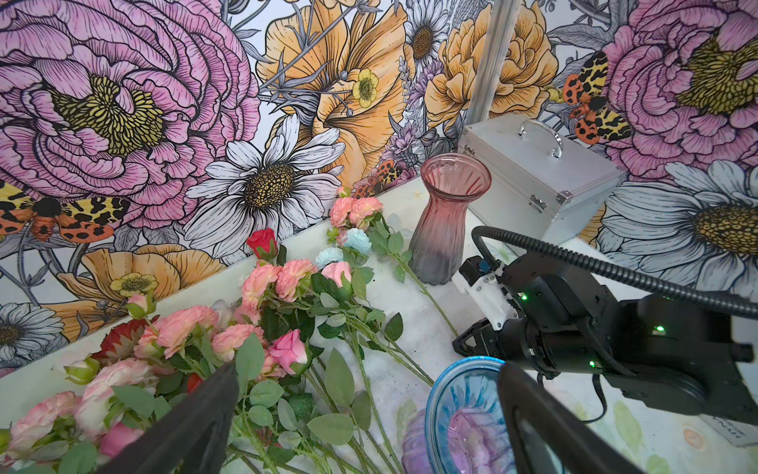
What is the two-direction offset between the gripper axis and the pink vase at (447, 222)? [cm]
Right: 11.8 cm, down: 8.7 cm.
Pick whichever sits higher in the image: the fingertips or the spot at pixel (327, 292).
The spot at pixel (327, 292).
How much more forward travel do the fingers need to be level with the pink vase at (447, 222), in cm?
30.8 cm.
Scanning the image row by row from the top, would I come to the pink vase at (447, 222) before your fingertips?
Yes.
